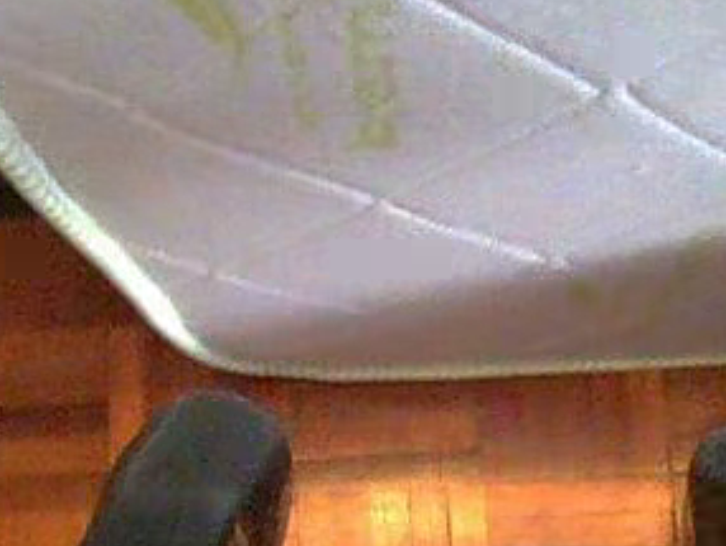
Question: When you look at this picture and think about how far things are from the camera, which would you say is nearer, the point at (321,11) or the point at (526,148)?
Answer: point at (321,11)

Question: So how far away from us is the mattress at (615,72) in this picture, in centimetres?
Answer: 34.2

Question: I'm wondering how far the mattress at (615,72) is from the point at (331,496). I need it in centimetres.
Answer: 40.5

